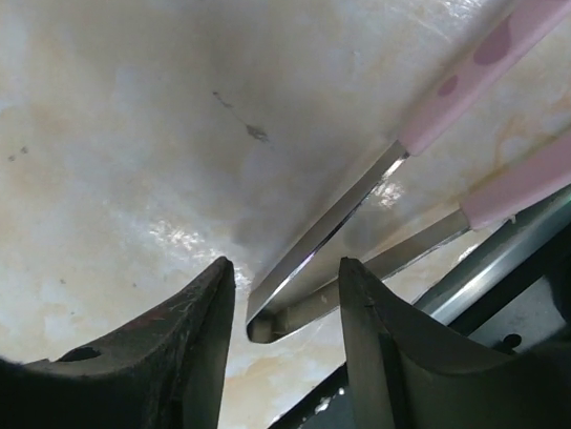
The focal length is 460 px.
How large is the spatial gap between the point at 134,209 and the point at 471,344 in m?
0.12

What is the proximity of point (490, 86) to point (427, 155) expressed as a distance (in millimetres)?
27

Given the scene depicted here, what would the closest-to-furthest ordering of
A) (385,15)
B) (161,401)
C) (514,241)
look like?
(161,401), (385,15), (514,241)

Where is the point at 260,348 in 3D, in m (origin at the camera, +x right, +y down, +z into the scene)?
(-0.010, 0.053, 0.181)

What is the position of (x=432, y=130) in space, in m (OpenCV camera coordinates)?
(0.046, -0.026, 0.140)

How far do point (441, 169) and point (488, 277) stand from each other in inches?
1.86

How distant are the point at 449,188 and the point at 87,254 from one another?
0.13m

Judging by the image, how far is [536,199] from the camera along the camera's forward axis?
143 mm

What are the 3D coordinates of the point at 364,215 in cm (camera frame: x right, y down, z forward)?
(2.7, 0.0, 15.4)

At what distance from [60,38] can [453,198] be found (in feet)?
0.43

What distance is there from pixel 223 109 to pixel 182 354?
8.3cm

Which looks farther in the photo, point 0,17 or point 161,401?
point 0,17

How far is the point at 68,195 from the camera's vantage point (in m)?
0.15

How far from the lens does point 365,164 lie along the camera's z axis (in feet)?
0.48

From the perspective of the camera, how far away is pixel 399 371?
6.8 cm

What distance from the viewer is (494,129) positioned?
13.9 centimetres

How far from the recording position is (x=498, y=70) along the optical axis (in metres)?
0.13

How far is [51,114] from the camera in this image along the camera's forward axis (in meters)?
0.14

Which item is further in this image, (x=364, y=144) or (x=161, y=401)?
(x=364, y=144)

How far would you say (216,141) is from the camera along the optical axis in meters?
0.14

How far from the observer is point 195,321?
9.3 centimetres

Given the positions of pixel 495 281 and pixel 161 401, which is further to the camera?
pixel 495 281

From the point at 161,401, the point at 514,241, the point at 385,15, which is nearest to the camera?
the point at 161,401
